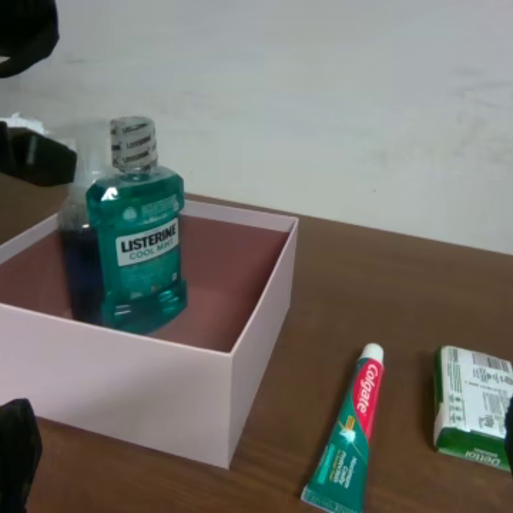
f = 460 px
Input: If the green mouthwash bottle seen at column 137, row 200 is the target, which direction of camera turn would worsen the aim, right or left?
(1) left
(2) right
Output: 2
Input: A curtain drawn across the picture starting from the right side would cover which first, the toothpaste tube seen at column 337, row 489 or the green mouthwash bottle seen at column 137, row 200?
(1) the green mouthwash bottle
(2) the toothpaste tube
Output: 2
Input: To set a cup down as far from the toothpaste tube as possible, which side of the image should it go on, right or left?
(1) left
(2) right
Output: 1
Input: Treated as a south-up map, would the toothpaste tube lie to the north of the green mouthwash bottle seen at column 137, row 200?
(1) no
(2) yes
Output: 2
